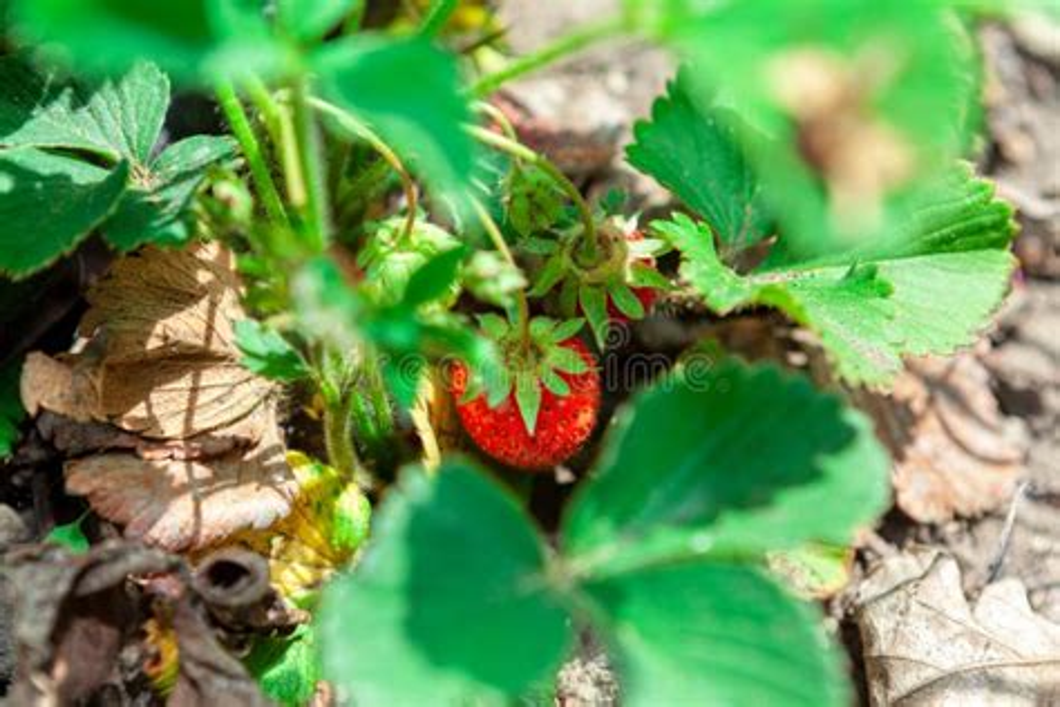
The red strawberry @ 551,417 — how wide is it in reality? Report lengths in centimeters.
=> 2.5 centimeters
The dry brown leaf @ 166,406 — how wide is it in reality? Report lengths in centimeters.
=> 4.1 centimeters
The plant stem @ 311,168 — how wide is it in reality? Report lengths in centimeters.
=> 0.3 centimeters
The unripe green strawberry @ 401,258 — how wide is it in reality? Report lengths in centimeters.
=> 1.7 centimeters
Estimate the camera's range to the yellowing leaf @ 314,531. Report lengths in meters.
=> 0.369 meters
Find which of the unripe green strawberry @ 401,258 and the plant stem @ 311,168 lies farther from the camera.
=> the unripe green strawberry
